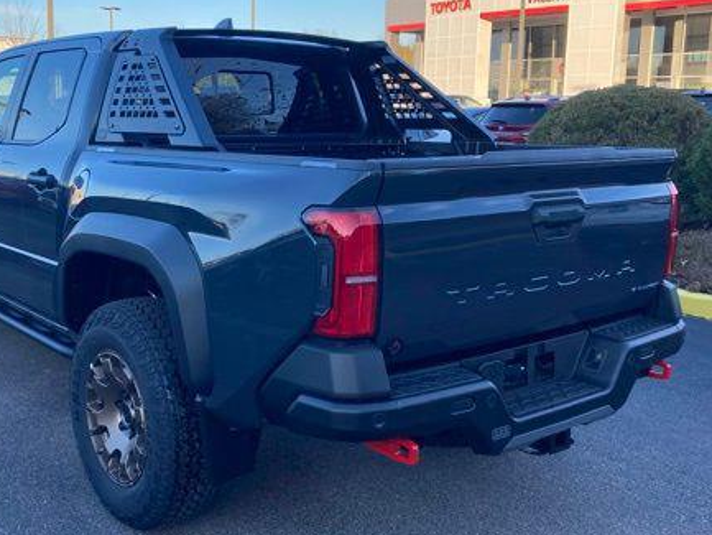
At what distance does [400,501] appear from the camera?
3.62m

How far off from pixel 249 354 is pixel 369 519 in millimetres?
1120

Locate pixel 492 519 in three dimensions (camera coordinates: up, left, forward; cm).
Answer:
(-101, -54, 351)

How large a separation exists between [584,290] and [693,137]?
7056 millimetres

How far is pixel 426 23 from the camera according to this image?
139ft

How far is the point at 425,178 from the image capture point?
258 cm

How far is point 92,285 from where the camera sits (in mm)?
3690

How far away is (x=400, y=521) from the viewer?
3.45 metres

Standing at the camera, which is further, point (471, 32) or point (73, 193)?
point (471, 32)

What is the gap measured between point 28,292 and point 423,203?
232 cm

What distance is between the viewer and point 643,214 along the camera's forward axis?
341cm

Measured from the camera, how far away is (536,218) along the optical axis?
9.58 feet

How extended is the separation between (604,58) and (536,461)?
115 feet

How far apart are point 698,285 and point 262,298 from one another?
5.70 meters

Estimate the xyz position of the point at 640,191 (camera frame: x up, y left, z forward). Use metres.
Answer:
(0.29, -1.09, 3.40)

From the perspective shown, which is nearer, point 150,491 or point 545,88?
point 150,491

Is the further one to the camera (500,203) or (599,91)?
(599,91)

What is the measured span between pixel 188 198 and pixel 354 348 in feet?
2.81

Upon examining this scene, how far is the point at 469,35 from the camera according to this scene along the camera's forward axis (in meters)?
40.3

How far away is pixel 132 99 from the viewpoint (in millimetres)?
3655

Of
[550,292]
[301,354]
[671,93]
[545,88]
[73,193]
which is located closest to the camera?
[301,354]

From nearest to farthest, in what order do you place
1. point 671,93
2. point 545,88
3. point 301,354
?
point 301,354
point 671,93
point 545,88

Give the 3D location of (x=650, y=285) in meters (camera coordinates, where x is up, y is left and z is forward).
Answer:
(-0.07, -1.18, 3.56)
